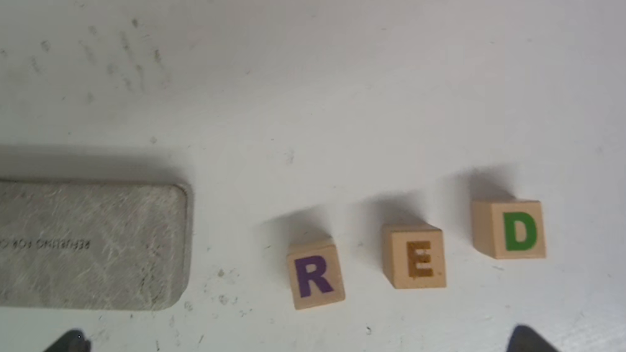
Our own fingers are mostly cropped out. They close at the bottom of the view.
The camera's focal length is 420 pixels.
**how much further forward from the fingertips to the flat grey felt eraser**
12.1 cm

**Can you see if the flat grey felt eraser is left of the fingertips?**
yes

